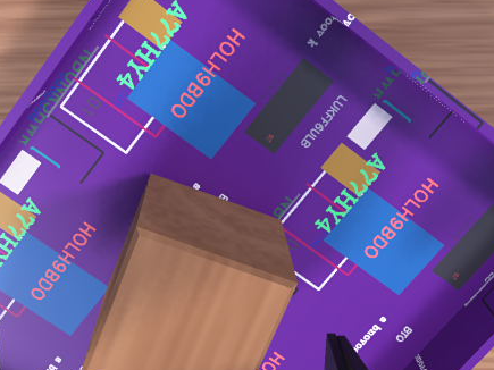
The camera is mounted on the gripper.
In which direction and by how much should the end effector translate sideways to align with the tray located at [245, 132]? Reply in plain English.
It comes to 2.2 cm right.

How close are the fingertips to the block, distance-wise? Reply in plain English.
2.7 cm.

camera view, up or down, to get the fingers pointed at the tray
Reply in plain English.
Needs to go up.

